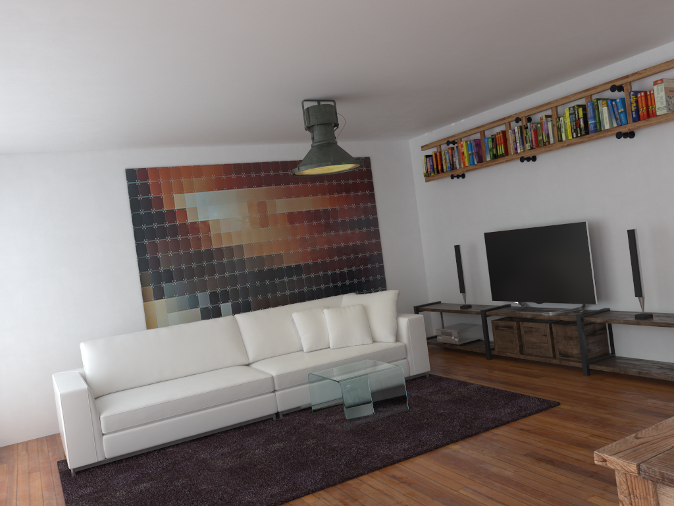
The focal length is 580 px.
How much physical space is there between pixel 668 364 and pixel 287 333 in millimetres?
3147

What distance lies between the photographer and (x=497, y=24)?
3421 millimetres

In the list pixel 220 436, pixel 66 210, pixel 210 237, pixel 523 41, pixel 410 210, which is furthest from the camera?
pixel 410 210

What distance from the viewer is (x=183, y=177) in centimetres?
583

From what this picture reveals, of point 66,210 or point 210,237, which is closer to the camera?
point 66,210

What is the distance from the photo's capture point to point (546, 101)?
532 centimetres

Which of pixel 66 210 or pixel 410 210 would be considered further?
pixel 410 210

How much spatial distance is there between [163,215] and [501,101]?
346cm

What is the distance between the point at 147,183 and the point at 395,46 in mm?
3090

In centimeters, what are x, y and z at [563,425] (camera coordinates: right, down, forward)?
(147, 112, 379)

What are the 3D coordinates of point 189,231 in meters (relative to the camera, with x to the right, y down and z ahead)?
(-1.47, -0.21, 5.84)

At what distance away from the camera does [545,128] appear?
5.14 meters

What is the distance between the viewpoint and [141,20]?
2.72 metres

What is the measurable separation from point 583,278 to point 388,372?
1.92 m

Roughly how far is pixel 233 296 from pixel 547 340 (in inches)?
122

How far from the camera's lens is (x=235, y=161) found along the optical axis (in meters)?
6.12

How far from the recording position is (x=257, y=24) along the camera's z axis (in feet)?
9.67

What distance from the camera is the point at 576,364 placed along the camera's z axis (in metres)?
4.96

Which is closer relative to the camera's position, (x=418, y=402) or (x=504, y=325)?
(x=418, y=402)

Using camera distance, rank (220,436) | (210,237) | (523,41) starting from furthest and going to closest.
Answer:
1. (210,237)
2. (220,436)
3. (523,41)

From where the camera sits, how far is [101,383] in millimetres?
4563

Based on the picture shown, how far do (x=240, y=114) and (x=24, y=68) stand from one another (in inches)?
73.7

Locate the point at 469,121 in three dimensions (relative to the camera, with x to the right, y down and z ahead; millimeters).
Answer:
(1413, -1399, 6221)
